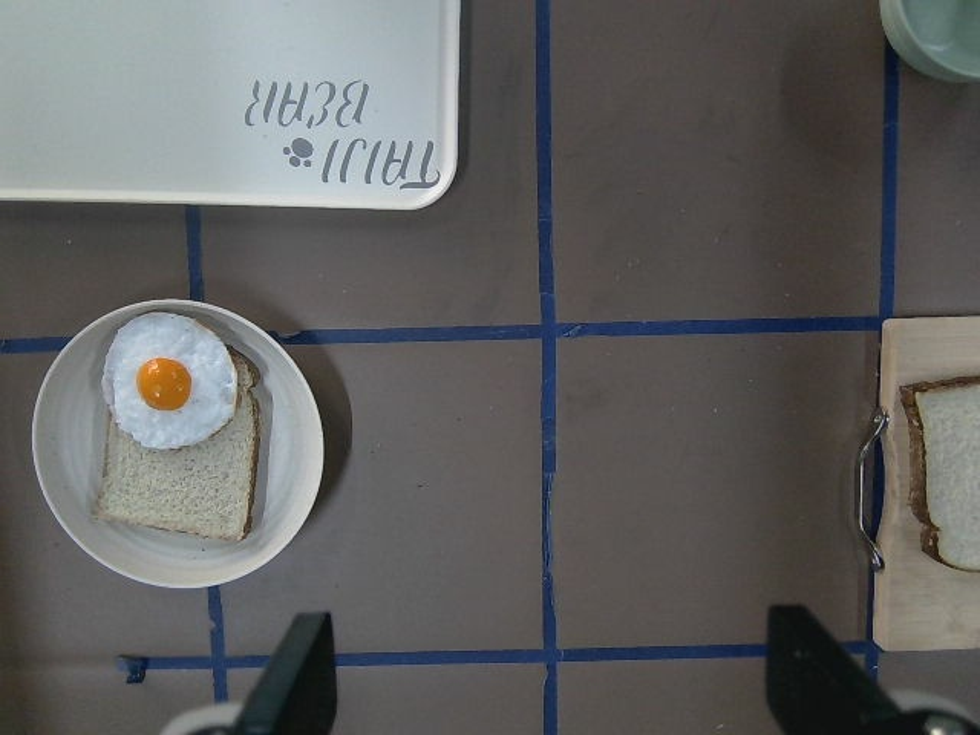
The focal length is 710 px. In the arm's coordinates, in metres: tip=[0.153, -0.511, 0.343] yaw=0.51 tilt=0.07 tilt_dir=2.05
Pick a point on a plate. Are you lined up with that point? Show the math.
Plate: at (69, 409)
Where the gripper would land: (511, 430)
Error right in the picture ≈ -0.303 m
Error up in the picture ≈ 0.024 m
Picture right, in the arm's axes = (cos(yaw), sin(yaw)) = (cos(0.51), sin(0.51)) = (0.873, 0.488)
Picture up, in the arm's axes = (-sin(yaw), cos(yaw)) = (-0.488, 0.873)
Move = error right × picture right + error up × picture up = -0.303 × (0.873, 0.488) + 0.024 × (-0.488, 0.873) = (-0.276, -0.127) m
Goal = tip + move = (0.153, -0.511) + (-0.276, -0.127) = (-0.123, -0.638) m
Length of the move = √((-0.276)² + (-0.127)²) = 0.304 m
Lined up (within 0.02 m)? 0.304 ≥ 0.02, so no
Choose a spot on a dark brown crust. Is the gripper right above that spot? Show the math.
Dark brown crust: at (916, 435)
Where the gripper would land: (511, 430)
Error right in the picture ≈ 0.275 m
Error up in the picture ≈ -0.008 m
Picture right, in the arm's axes = (cos(yaw), sin(yaw)) = (cos(0.51), sin(0.51)) = (0.873, 0.488)
Picture up, in the arm's axes = (-sin(yaw), cos(yaw)) = (-0.488, 0.873)
Move = error right × picture right + error up × picture up = 0.275 × (0.873, 0.488) + (-0.008) × (-0.488, 0.873) = (0.244, 0.127) m
Goal = tip + move = (0.153, -0.511) + (0.244, 0.127) = (0.397, -0.384) m
Length of the move = √(0.244² + 0.127²) = 0.275 m
Lined up (within 0.02 m)? 0.275 ≥ 0.02, so no
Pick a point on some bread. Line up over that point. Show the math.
Bread: at (944, 406)
Where the gripper would land: (511, 430)
Error right in the picture ≈ 0.291 m
Error up in the picture ≈ 0.012 m
Picture right, in the arm's axes = (cos(yaw), sin(yaw)) = (cos(0.51), sin(0.51)) = (0.873, 0.488)
Picture up, in the arm's axes = (-sin(yaw), cos(yaw)) = (-0.488, 0.873)
Move = error right × picture right + error up × picture up = 0.291 × (0.873, 0.488) + 0.012 × (-0.488, 0.873) = (0.248, 0.152) m
Goal = tip + move = (0.153, -0.511) + (0.248, 0.152) = (0.401, -0.359) m
Length of the move = √(0.248² + 0.152²) = 0.291 m
Lined up before the move (within 0.02 m)? 0.291 ≥ 0.02, so no
